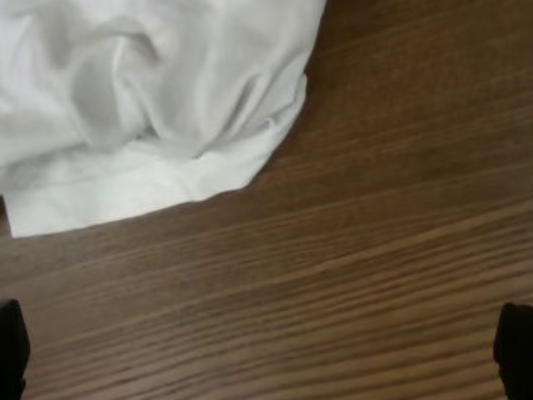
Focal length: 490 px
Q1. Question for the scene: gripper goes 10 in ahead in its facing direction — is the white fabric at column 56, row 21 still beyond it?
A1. no

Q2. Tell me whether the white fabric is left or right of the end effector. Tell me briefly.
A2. Measured against the claw, the white fabric lies left.

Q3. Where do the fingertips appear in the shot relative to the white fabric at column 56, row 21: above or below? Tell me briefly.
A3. In the shot, the fingertips are below the white fabric at column 56, row 21.

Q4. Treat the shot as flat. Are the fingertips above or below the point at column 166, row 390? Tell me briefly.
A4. The fingertips appear above the point at column 166, row 390 in the shot.

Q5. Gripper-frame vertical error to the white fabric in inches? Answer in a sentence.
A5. Seen from the wrist camera, the white fabric sits off the gripper axis vertically, at 1.1 in up.

